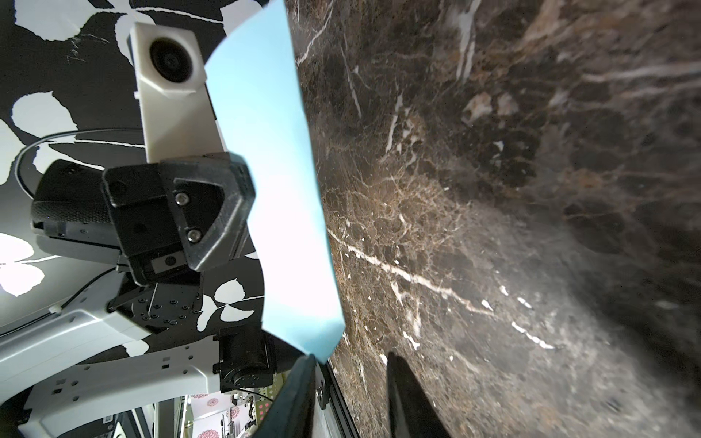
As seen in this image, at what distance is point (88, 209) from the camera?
0.601 feet

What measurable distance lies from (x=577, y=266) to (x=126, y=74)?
670mm

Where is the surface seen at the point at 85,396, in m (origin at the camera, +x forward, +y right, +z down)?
(0.290, -0.310, 0.189)

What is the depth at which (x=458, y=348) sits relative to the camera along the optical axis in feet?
0.487

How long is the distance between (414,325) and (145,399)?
369 millimetres

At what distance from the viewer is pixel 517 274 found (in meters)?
0.114

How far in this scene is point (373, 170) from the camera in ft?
0.712

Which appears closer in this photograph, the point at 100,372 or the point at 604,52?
the point at 604,52

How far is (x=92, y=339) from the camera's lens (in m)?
0.229

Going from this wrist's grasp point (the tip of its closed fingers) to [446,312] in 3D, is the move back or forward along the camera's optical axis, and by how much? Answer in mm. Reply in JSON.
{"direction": "forward", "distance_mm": 60}

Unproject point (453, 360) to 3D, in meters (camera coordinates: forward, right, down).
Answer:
(0.153, 0.066, 0.079)

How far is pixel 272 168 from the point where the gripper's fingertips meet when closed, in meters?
0.076

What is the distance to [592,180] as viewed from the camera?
3.46 inches

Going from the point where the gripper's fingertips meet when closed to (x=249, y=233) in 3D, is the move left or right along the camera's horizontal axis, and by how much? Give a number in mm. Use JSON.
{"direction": "left", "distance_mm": 49}

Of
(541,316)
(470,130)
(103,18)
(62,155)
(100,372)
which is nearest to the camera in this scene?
(541,316)

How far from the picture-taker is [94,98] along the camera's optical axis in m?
0.447

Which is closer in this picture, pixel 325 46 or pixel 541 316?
pixel 541 316

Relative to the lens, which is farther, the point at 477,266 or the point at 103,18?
the point at 103,18

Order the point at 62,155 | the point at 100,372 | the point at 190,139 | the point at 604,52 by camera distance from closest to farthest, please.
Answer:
the point at 604,52, the point at 190,139, the point at 100,372, the point at 62,155

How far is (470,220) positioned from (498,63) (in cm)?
7.1

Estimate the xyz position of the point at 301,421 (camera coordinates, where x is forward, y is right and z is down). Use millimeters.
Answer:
(72, -13, 54)

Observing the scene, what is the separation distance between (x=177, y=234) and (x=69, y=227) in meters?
0.097

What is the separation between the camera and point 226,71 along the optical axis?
9.3 centimetres

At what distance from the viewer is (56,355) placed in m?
0.225

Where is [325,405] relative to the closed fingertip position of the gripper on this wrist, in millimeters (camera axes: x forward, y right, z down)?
(281, -34, 207)

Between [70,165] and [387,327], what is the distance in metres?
0.280

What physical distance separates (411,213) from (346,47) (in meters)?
0.177
